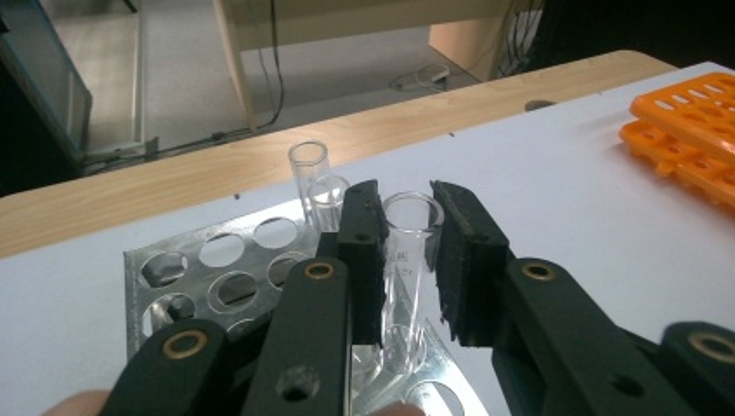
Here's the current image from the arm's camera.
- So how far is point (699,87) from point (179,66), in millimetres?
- Approx. 2236 mm.
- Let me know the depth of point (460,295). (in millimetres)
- Approx. 82 mm.
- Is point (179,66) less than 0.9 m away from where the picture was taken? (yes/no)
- No.
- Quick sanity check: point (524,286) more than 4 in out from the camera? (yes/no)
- No.
